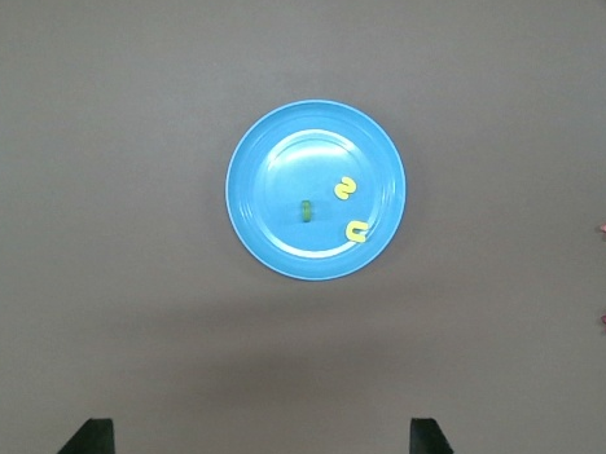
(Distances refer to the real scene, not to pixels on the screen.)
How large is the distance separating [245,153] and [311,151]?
75mm

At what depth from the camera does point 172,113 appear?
22.24 inches

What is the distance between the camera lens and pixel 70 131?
0.561 metres

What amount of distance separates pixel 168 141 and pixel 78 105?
108 mm

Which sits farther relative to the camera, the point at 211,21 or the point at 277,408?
the point at 277,408

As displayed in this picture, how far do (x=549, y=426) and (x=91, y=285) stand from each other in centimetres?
58.2

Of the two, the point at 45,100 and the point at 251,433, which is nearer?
the point at 45,100

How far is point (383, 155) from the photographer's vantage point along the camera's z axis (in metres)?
0.562

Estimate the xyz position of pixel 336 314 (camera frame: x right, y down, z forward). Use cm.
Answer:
(3.9, 10.4, 59.2)

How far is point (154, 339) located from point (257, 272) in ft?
0.477

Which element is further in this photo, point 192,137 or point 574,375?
point 574,375

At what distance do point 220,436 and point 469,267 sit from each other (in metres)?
0.361

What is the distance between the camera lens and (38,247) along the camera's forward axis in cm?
57.1

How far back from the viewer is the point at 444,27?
1.871ft

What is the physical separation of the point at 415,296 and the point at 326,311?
0.106 metres

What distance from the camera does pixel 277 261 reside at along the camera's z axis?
567 millimetres

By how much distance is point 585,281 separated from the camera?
60.2 centimetres

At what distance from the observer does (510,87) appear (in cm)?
57.9

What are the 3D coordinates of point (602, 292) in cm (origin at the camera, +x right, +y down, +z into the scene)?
(36.1, 8.0, 60.4)

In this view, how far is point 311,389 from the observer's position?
59.8 cm

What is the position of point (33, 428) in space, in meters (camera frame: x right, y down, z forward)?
(-0.325, 0.243, 0.587)
